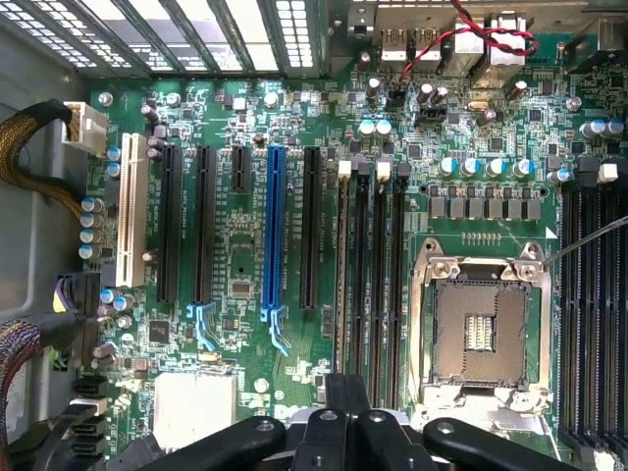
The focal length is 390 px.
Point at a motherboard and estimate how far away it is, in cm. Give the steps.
Pixel: (287, 233)
Endpoints: (85, 243), (560, 246)
Size in pixels = √((560 − 85)² + (246 − 243)²) = 475 px
Physical size ≈ 27.1 cm
Distance from the camera = focal length × physical size / size in pixels = 390 × 27.1 / 475 = 22.3 cm
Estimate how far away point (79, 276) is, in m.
0.209
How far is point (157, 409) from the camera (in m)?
0.214
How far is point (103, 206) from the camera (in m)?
0.227
